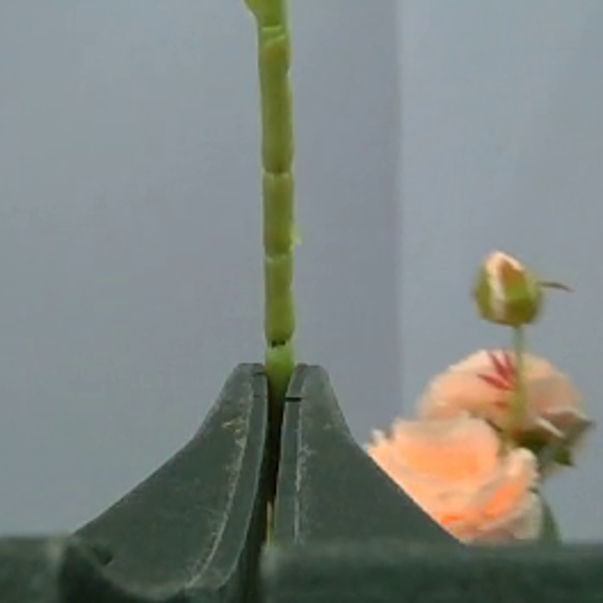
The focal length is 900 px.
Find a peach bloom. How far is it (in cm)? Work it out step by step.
Location: (453, 469)
Edge pixels: (392, 427), (541, 526)
Span in the image = √((541 − 392)² + (526 − 427)²) = 179 px
Real span ≈ 6.7 cm
Distance from the camera = focal length × real span / span in the image = 900 × 6.7 / 179 = 33.7 cm
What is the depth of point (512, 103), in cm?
55.1
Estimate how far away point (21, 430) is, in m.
0.576
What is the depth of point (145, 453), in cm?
60.4
